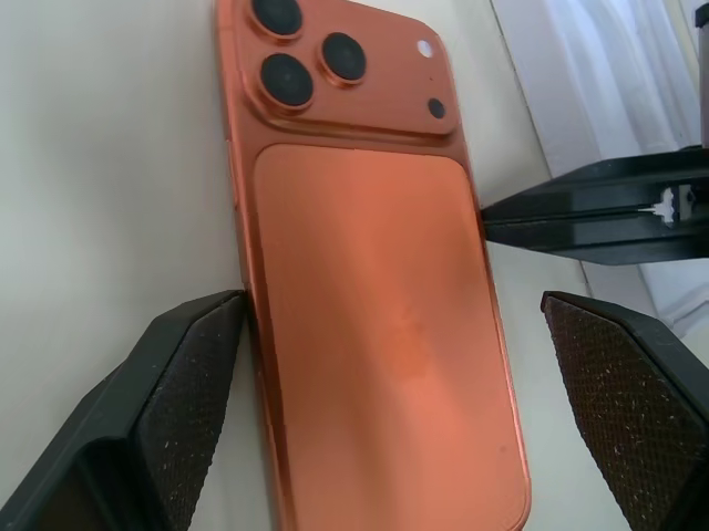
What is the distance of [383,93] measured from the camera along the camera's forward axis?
0.391 feet

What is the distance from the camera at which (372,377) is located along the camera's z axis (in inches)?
3.96

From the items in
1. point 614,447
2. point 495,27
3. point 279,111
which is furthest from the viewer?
point 495,27

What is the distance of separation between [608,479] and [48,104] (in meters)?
0.128

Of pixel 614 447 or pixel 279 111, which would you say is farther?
pixel 279 111

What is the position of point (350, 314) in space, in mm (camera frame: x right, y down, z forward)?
(-1, 11, 100)

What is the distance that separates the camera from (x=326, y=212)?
0.101 meters

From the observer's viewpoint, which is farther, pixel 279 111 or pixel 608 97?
pixel 608 97

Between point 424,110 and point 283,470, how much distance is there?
101 millimetres

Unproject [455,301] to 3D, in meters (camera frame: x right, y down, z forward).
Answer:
(0.027, 0.009, 0.118)

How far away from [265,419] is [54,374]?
0.041 m

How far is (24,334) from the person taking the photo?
0.081m

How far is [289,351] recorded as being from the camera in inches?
3.60

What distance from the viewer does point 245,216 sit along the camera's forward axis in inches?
3.65

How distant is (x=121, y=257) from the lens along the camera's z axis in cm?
9.0

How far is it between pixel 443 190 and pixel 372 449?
7.2 centimetres

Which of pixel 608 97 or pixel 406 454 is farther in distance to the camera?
pixel 608 97

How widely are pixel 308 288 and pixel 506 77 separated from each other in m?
0.136

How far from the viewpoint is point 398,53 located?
0.406 feet

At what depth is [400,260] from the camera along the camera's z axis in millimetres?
112

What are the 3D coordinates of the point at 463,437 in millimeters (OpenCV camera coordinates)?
(28, 44, 111)

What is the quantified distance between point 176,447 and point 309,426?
3.2 cm

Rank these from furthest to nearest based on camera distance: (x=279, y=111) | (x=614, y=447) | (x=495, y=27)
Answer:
(x=495, y=27)
(x=279, y=111)
(x=614, y=447)
